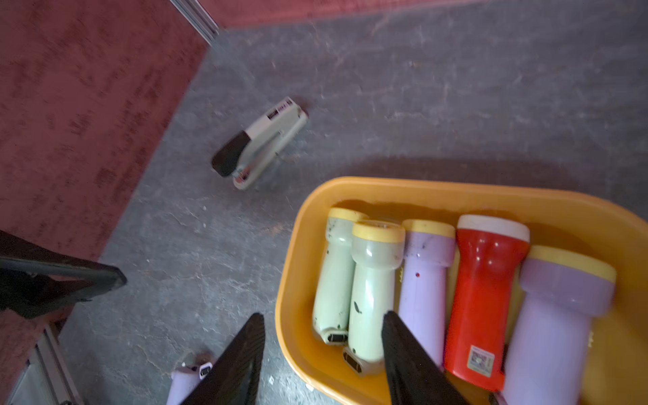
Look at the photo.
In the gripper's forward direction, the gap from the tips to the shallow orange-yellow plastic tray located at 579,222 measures 7.0 centimetres.
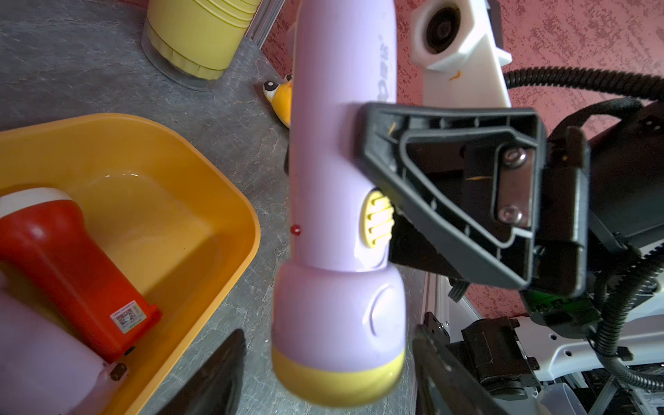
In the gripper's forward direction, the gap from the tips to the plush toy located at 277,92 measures 42.7 centimetres.
